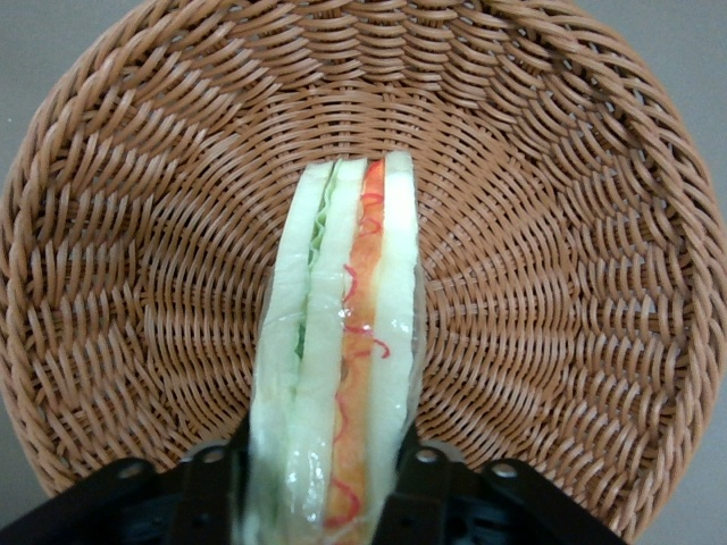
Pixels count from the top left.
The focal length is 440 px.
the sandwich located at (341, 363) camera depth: 5.1 inches.
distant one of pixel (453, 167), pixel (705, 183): Pixel (453, 167).
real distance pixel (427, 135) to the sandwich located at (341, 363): 4.8 inches.
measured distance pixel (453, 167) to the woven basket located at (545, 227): 2.1 inches.
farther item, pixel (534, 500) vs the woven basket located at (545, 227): The woven basket located at (545, 227).
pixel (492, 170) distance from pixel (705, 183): 3.2 inches.
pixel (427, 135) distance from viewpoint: 8.0 inches.
